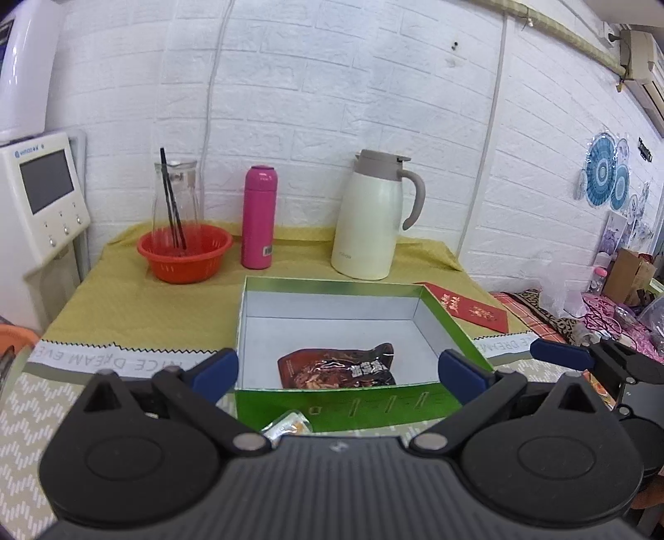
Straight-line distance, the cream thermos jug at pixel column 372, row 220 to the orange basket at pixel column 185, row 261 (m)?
0.347 m
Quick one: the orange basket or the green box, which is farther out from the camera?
The orange basket
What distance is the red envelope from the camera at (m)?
0.580 m
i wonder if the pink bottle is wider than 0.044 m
Yes
